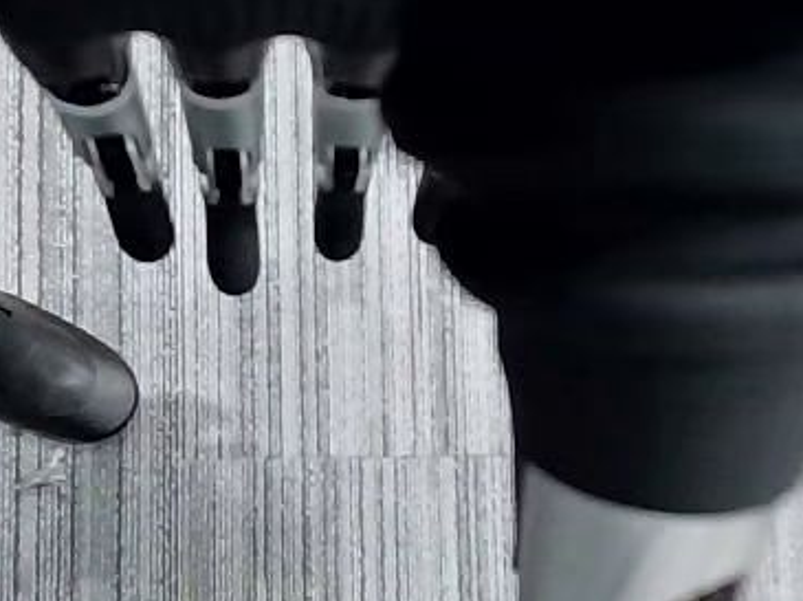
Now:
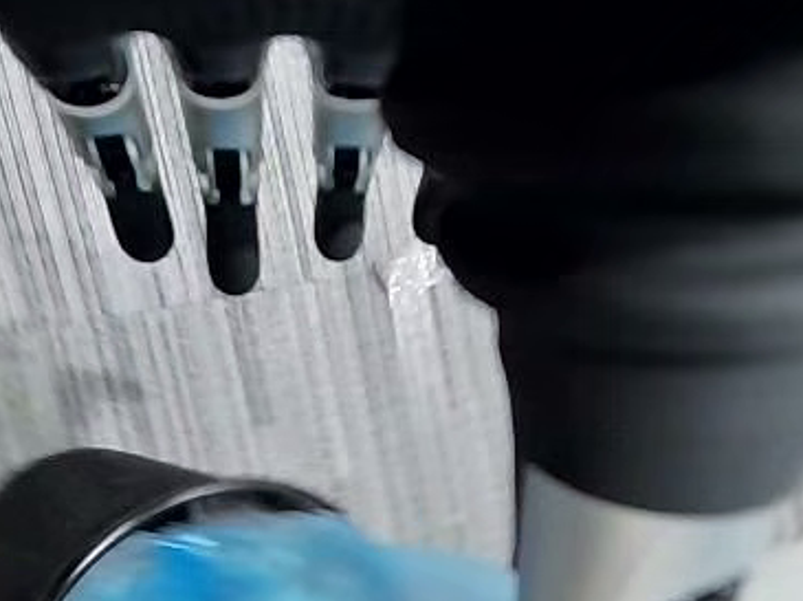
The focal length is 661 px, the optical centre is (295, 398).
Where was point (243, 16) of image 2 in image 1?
on the gripper
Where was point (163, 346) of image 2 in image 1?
[376, 504]
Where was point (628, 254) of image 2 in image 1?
on the gripper
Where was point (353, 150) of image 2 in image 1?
on the gripper
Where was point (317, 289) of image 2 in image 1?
hidden
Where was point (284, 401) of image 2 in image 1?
out of view
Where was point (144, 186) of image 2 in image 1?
on the gripper
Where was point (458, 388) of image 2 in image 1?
out of view
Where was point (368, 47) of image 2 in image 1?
on the gripper
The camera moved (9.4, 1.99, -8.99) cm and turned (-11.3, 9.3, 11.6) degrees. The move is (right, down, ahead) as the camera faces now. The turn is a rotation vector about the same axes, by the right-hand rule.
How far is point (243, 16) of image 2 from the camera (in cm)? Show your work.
Same point in image 1: it moves with the camera, so can't triangulate
Depth by eye ≈ 7.3 cm
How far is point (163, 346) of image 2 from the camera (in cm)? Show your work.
Same point in image 1: (376, 504)
Lens distortion: small
Without the rotation = (376, 504) rotated by (11.3, -9.3, -11.6) degrees = (275, 366)
Disparity in x = 275 - 163 = 112 px
Pixels from centre = 275 - 295 = -20 px
Depth = (focal length × move right - pixels from centre × move ahead) / disparity = (661 × 9.4 - (-20) × (-8.99)) / 112 = (6213.4 - 179.8) / 112 = 6033.6 / 112 = 53.9 cm
